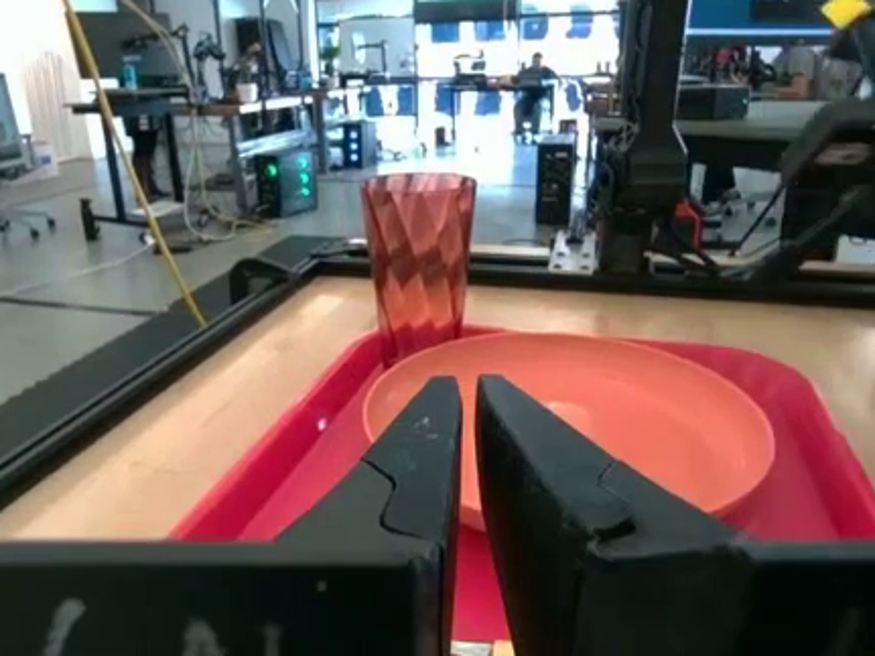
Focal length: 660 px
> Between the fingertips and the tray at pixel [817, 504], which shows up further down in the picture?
The tray at pixel [817, 504].
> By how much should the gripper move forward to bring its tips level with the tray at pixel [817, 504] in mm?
About 211 mm.
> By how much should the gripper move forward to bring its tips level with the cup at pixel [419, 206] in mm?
About 379 mm.
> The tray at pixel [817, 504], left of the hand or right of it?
Right.
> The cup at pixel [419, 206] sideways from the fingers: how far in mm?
Left by 7 mm.
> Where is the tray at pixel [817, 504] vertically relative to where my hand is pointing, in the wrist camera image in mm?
Down by 181 mm.
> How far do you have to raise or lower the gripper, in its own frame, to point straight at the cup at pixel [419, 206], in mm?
Down by 46 mm.
